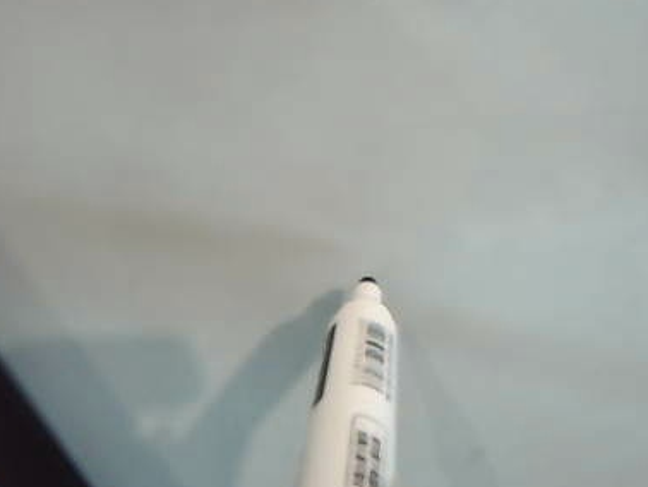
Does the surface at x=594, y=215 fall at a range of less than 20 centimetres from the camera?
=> yes
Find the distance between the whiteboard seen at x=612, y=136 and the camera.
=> 16.3 centimetres
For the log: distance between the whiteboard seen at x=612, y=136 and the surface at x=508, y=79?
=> 2.6 centimetres
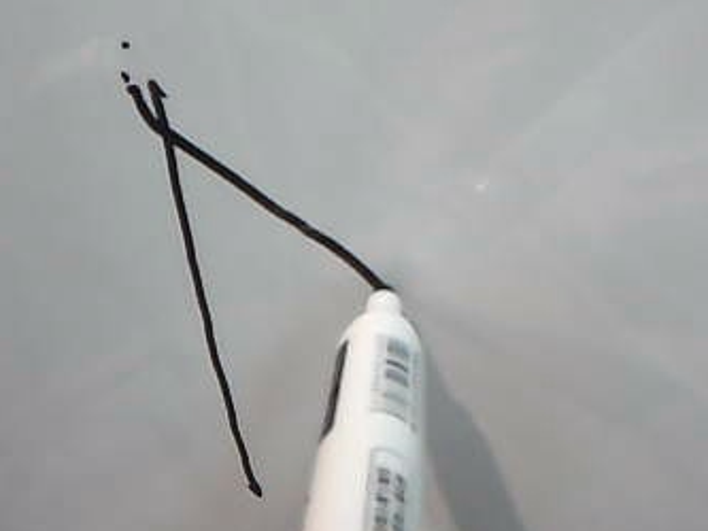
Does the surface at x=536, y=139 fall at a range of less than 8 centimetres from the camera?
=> no
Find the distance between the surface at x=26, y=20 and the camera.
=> 20.4 centimetres
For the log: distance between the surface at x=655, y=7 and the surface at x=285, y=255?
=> 9.5 centimetres
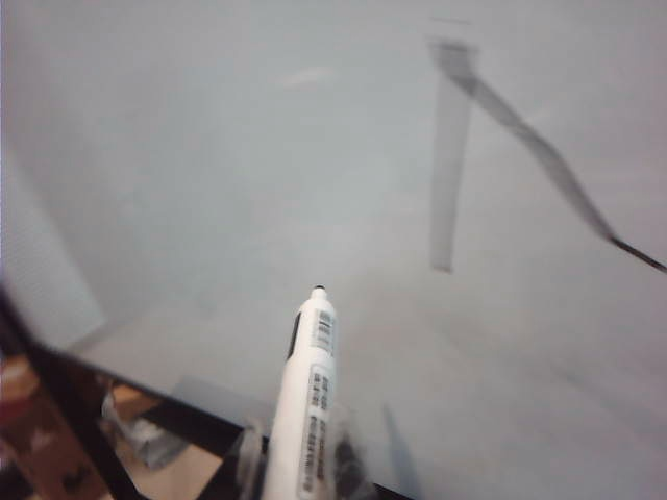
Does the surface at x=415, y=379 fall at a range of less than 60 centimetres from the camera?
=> yes
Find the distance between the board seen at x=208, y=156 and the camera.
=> 31.1 centimetres
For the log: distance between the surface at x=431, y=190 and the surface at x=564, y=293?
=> 7.6 centimetres
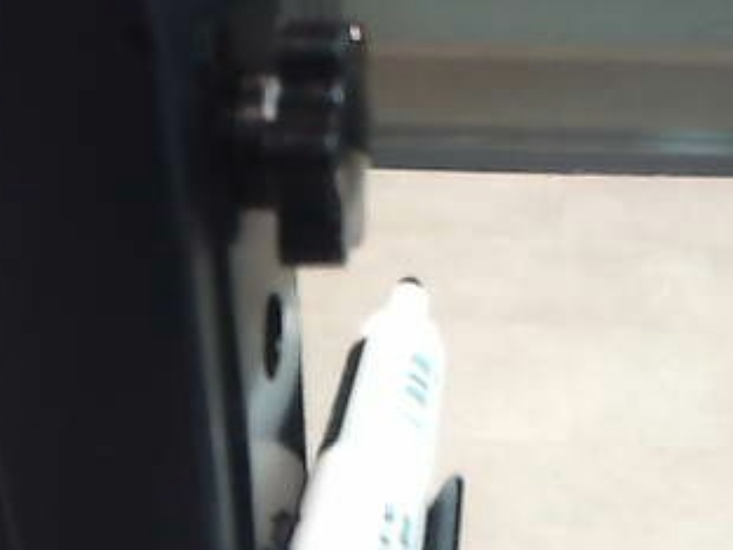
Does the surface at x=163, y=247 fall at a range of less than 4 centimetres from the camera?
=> no
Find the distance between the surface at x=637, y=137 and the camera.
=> 212.6 centimetres
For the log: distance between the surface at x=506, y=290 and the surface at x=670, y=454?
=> 46.3 centimetres
